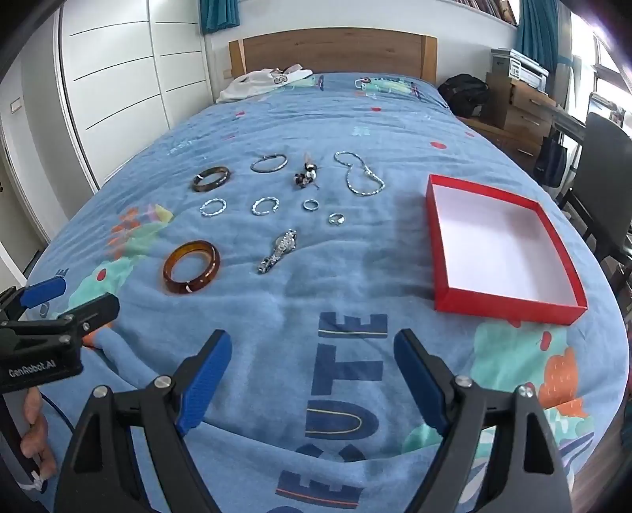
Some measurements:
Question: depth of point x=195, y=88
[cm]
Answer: 137.2 centimeters

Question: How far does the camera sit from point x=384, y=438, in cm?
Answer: 14.8 centimeters

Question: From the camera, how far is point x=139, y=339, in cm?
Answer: 20.2 centimeters

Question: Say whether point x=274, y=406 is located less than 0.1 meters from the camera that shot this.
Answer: no

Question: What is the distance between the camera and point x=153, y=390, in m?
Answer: 0.061 meters

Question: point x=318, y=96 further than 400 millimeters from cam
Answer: yes

